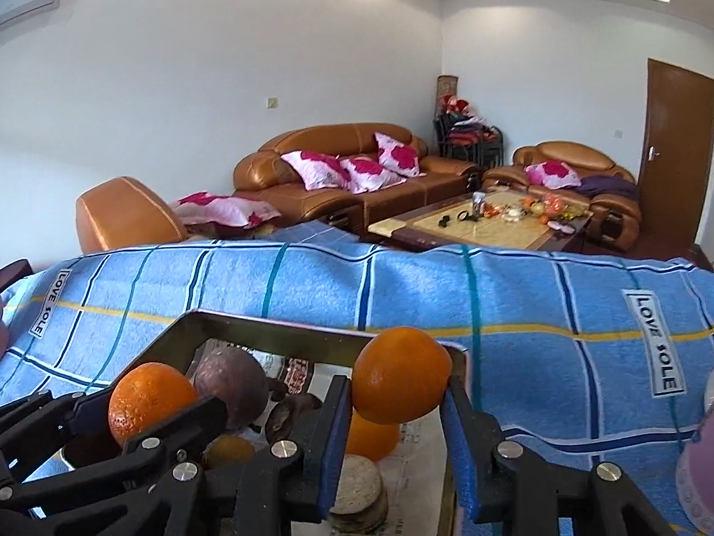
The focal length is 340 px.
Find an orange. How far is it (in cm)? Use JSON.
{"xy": [399, 374], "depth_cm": 10.8}
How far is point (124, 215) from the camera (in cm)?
80.7
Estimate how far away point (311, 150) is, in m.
2.31
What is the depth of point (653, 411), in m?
0.17
